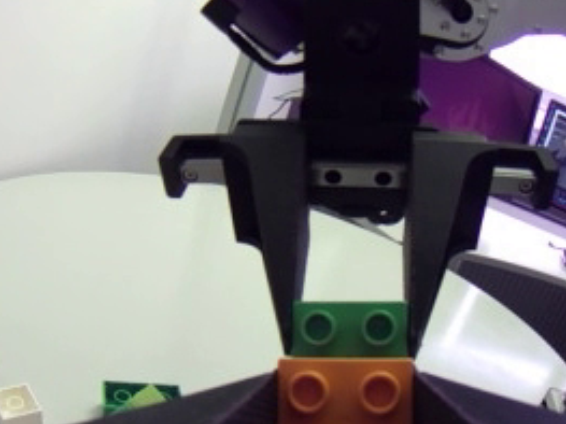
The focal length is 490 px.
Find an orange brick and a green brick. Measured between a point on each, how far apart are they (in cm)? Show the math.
Orange brick: at (343, 394), depth ≈ 10.9 cm
Green brick: at (343, 330), depth ≈ 12.7 cm
Difference in the image plane ≈ 1.2 cm
Depth difference = 12.7 - 10.9 = 1.8 cm
Total distance = sqrt(difference in the image plane^2 + depth difference^2) = sqrt(1.2^2 + 1.8^2) = 2.2 cm
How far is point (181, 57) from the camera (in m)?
1.06
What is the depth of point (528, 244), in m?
1.58
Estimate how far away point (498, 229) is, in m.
1.67
